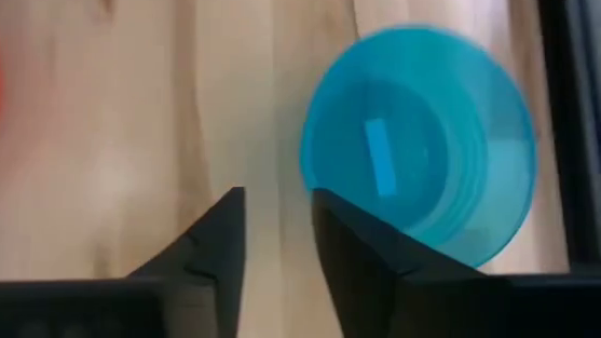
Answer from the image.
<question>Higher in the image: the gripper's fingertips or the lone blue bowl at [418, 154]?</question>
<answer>the lone blue bowl at [418, 154]</answer>
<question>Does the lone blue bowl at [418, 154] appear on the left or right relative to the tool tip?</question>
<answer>right</answer>
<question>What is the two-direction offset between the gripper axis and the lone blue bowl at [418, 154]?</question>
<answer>9.1 centimeters to the right, 2.7 centimeters down</answer>
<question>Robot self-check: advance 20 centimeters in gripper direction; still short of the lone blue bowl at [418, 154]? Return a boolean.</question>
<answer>false</answer>
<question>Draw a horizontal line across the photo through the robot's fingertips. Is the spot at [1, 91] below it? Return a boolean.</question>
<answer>false</answer>
